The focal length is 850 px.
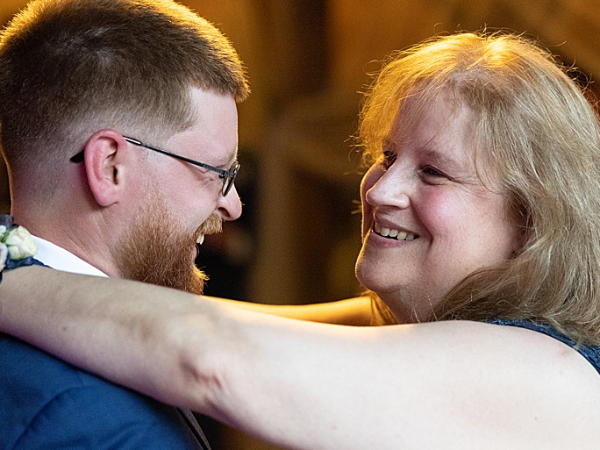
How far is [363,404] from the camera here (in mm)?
1283

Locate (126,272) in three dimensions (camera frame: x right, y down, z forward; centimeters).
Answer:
(-31, 9, 155)

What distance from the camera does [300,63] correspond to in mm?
4667

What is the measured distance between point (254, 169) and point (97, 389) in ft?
11.7

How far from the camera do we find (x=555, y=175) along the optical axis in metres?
1.61

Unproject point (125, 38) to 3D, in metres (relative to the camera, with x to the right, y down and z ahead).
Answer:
(-0.31, -0.33, 1.51)

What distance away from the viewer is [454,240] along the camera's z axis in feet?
5.34

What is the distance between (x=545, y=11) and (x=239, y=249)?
208 centimetres

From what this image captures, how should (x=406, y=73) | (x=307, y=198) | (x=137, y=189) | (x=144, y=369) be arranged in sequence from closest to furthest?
(x=144, y=369), (x=137, y=189), (x=406, y=73), (x=307, y=198)

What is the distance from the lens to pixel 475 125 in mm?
1629

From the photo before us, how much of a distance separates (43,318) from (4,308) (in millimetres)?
81

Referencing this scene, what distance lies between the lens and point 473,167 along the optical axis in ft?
5.33

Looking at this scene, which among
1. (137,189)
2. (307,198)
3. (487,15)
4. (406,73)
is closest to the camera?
(137,189)

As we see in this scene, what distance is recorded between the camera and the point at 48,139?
59.3 inches

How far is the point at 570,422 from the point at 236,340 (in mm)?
573

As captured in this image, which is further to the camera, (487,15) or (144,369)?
(487,15)

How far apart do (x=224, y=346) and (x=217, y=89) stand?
0.54 meters

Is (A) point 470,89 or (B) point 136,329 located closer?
(B) point 136,329

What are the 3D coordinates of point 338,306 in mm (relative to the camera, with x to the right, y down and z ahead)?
(99, 211, 2208)

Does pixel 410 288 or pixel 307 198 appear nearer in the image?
pixel 410 288

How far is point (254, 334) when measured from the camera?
4.25ft

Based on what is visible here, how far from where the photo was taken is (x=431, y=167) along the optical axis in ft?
5.41

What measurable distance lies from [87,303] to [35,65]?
472 mm
